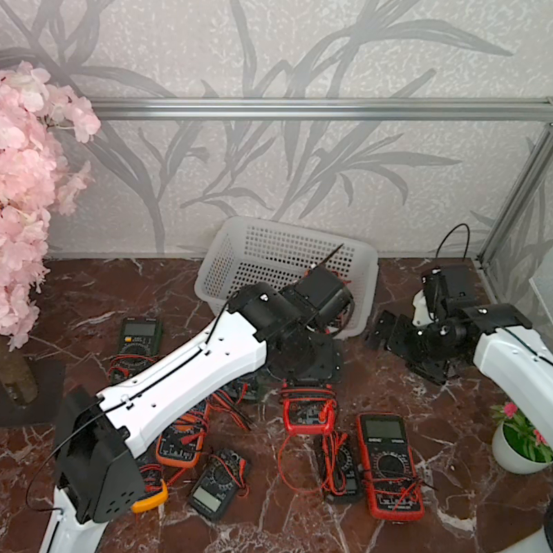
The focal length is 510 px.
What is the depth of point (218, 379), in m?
0.540
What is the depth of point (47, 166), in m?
0.630
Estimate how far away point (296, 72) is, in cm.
93.5
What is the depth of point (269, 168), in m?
1.095
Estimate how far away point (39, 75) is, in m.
0.606
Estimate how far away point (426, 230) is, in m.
1.230
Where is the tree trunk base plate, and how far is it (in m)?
(47, 405), 0.977 m
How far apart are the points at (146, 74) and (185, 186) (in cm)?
25.8
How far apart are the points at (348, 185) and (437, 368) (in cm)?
49.7
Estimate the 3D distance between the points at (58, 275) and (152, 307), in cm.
25.2
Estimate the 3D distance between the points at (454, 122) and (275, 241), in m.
0.434
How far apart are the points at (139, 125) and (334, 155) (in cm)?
40.7
